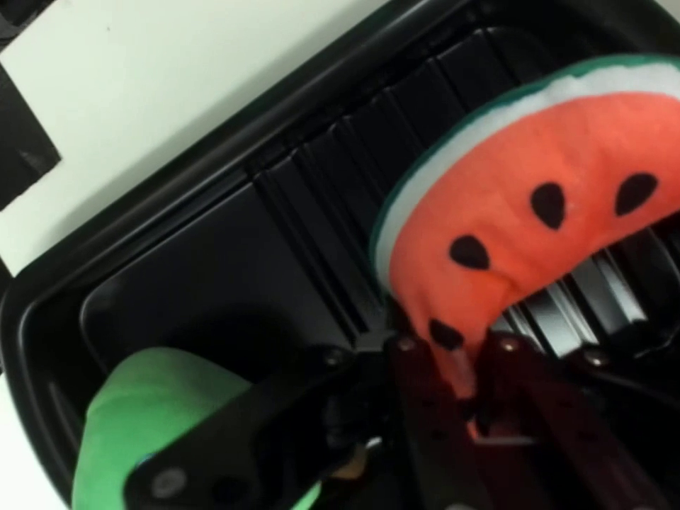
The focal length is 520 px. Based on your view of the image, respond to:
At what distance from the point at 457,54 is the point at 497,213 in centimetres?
8.1

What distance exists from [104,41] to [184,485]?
0.181 meters

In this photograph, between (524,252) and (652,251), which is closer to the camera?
(524,252)

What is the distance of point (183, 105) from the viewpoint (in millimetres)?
198

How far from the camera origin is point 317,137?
0.187 meters

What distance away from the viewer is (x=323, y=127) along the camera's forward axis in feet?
0.606

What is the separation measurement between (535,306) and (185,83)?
6.00 inches

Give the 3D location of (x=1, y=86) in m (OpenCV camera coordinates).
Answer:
(-0.140, -0.070, 0.213)

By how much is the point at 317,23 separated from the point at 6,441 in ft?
0.761

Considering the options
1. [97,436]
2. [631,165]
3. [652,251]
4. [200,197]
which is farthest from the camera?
[200,197]

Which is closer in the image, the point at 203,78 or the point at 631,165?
the point at 631,165

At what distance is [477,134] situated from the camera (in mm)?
117

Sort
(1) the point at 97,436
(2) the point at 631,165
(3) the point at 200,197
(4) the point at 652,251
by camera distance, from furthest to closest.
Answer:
1. (3) the point at 200,197
2. (4) the point at 652,251
3. (1) the point at 97,436
4. (2) the point at 631,165

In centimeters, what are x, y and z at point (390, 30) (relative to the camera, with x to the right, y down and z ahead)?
(1.5, -6.7, 15.5)

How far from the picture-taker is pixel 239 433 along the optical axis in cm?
9.5

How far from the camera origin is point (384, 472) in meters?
0.089

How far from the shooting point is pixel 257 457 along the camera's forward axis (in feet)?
0.301

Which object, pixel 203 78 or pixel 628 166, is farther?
pixel 203 78

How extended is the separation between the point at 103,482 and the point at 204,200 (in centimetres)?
10.0

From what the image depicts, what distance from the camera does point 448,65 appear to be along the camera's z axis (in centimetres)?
17.5

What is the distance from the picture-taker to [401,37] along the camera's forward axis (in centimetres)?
15.7

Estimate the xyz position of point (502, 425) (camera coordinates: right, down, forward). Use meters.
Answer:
(0.035, 0.037, 0.113)

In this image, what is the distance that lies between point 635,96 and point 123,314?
194mm
